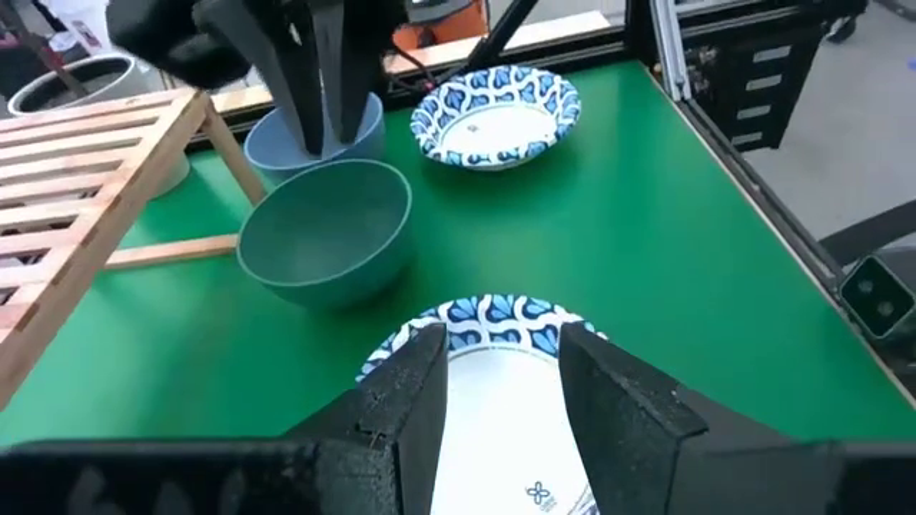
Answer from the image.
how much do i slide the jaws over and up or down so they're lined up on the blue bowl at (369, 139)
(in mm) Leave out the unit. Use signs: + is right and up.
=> [-104, +12]
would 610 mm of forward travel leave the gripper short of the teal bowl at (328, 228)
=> no
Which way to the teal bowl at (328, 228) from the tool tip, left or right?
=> left
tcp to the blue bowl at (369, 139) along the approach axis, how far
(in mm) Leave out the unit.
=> 383
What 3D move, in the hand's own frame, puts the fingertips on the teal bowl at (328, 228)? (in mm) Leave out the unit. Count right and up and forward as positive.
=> [-140, -66, +334]
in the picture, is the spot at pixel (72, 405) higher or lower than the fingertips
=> lower
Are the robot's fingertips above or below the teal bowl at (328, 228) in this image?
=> below
